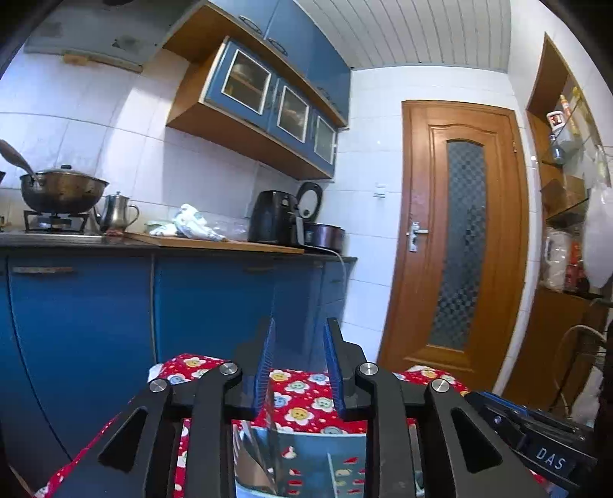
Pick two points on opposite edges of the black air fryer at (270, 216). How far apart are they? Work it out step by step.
Physical size ≈ 23.2 cm
Endpoints: (251, 214), (295, 220)
Apparent size = √((295 − 251)² + (220 − 214)²) = 44 px
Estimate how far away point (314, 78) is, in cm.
108.7
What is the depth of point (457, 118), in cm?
109.4
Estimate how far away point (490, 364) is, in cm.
100.1
